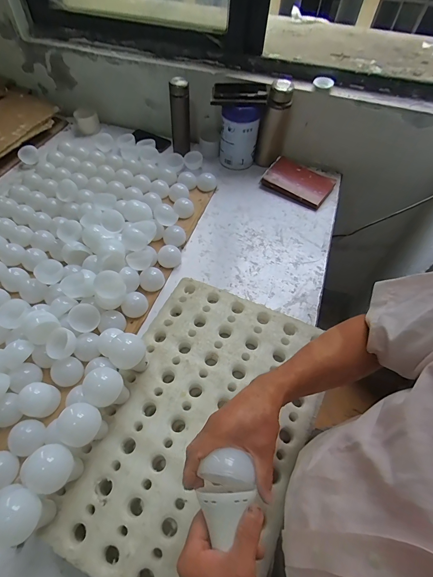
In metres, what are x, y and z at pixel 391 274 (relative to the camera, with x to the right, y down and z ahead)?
(0.740, -0.051, 1.304)

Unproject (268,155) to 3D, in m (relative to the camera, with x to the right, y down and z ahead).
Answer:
(0.175, -0.455, 1.078)

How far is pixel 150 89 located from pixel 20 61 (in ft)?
1.779

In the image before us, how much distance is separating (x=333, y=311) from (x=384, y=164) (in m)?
0.759

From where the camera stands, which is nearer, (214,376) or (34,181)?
(214,376)

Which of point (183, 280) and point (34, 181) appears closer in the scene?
point (183, 280)

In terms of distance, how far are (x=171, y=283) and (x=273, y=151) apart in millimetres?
621

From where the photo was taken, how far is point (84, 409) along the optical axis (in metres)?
0.450

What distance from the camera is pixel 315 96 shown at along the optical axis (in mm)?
963

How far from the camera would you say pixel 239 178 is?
1.058 m

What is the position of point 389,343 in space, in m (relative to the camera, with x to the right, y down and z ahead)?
(0.206, 0.069, 0.360)

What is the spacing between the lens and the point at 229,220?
0.938 metres

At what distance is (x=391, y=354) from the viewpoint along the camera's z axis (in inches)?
14.37

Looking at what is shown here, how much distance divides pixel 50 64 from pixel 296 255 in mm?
1166

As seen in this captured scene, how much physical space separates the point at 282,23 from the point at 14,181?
3.999 feet

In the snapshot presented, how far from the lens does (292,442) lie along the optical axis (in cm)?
50.7

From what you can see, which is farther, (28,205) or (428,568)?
(28,205)

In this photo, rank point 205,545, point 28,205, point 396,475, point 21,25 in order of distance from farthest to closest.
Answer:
1. point 21,25
2. point 28,205
3. point 205,545
4. point 396,475

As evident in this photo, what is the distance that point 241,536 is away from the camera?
0.858ft

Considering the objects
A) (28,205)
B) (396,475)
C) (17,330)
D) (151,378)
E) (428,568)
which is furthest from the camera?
(28,205)

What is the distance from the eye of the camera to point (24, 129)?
1070 mm

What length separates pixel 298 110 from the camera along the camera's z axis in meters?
0.982

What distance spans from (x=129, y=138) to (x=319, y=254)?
0.786 metres
